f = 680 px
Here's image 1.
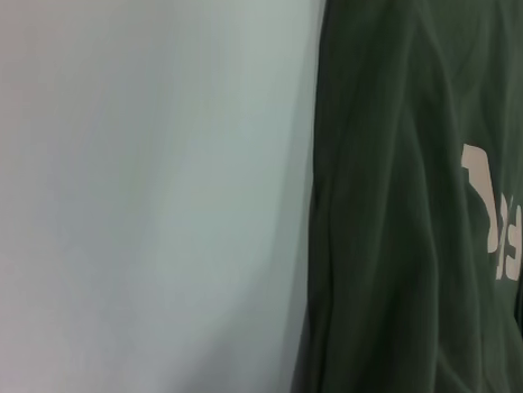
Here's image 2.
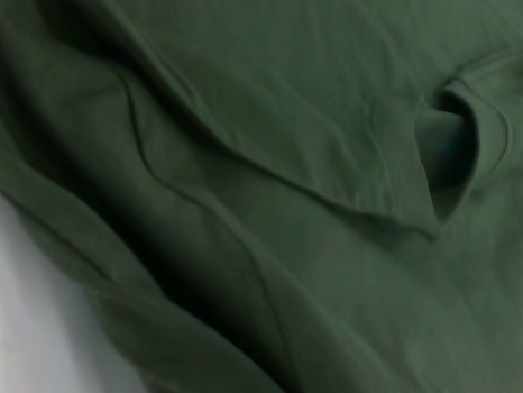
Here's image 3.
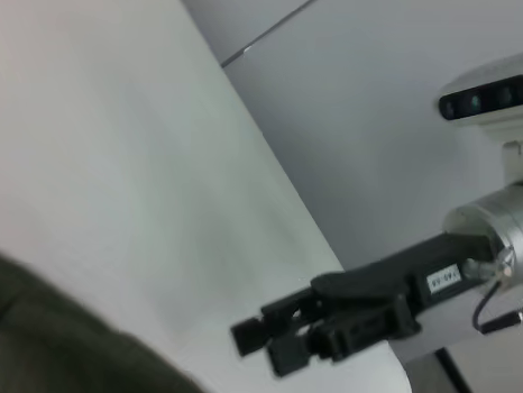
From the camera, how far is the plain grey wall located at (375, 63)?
0.658 metres
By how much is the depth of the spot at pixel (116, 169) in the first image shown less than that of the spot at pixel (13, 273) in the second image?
0.063 metres
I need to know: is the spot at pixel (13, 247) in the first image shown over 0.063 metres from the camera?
Yes
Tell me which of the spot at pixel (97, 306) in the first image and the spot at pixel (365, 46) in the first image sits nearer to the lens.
The spot at pixel (97, 306) in the first image
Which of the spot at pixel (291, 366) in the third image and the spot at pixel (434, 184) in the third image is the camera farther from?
The spot at pixel (434, 184) in the third image
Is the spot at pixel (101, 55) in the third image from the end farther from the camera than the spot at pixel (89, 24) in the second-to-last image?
No
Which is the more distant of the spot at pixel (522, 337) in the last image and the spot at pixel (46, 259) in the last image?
The spot at pixel (522, 337) in the last image
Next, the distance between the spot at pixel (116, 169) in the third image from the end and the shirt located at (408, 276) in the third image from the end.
0.107 metres
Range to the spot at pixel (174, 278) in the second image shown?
0.231 metres
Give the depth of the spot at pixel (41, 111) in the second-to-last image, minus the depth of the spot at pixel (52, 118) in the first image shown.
0.101 metres
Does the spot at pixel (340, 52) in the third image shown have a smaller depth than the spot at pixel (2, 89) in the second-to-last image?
No
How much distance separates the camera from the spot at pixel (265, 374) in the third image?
0.499 metres
